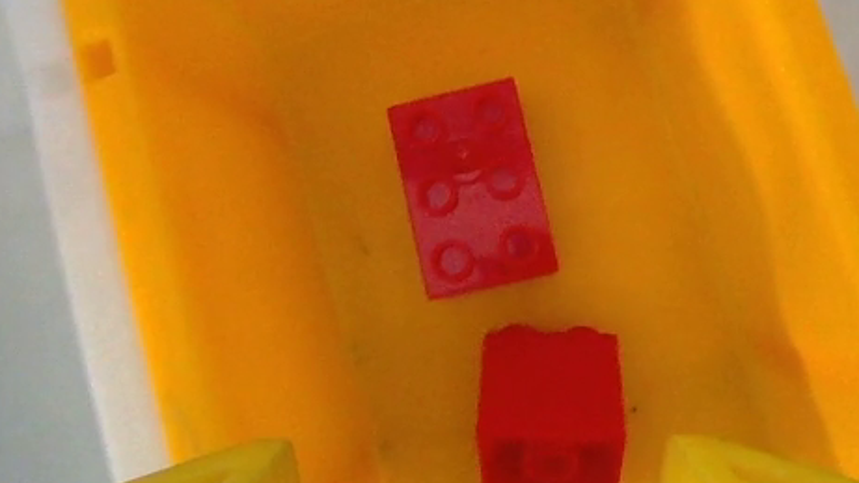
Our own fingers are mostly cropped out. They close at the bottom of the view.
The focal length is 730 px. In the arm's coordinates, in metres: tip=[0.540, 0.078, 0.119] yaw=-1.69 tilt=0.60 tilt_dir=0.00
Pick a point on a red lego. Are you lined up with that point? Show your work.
Red lego: at (552, 392)
Spot straight below the gripper: (503, 402)
Error right in the picture ≈ 0.011 m
Error up in the picture ≈ 0.002 m
Picture right, in the arm's axes = (cos(yaw), sin(yaw)) = (cos(-1.69), sin(-1.69)) = (-0.119, -0.993)
Picture up, in the arm's axes = (-sin(yaw), cos(yaw)) = (0.993, -0.119)
Move = error right × picture right + error up × picture up = 0.011 × (-0.119, -0.993) + 0.002 × (0.993, -0.119) = (0.001, -0.011) m
New position = tip + move = (0.540, 0.078) + (0.001, -0.011) = (0.541, 0.067) m
Length of the move = √(0.001² + (-0.011)²) = 0.011 m
Lined up (within 0.02 m)? 0.011 < 0.02, so yes
